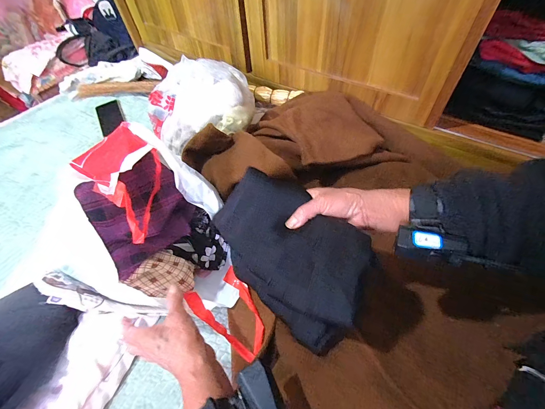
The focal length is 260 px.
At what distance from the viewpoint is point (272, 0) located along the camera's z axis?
645mm

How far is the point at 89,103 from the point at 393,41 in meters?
0.919

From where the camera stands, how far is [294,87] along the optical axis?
2.636 ft

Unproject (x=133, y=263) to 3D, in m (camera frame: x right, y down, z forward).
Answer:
(-0.212, 0.090, 0.401)

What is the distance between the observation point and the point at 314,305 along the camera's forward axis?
289 millimetres

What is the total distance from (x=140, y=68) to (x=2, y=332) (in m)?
0.821

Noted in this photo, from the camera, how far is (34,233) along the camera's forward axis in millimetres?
597

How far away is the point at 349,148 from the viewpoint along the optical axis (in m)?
0.610

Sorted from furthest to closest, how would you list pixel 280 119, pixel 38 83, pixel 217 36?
pixel 38 83 > pixel 217 36 > pixel 280 119

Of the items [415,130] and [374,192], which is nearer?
[374,192]

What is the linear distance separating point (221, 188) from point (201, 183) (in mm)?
90

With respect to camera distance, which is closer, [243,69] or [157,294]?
[157,294]

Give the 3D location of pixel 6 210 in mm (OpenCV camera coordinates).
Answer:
(-658, 14, 651)

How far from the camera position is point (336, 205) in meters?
0.335

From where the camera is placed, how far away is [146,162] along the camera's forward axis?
39.6 centimetres

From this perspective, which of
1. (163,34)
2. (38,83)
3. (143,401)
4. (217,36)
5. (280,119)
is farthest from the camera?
(38,83)

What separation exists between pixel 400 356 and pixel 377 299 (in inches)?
4.30

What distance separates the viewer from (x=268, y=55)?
2.500 ft

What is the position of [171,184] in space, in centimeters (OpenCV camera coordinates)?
(-16.2, -3.2, 41.9)

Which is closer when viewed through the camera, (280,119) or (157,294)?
(157,294)

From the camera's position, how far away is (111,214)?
39.1cm

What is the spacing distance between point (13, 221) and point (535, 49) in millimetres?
1188

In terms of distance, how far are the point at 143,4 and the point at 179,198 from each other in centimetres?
87.5
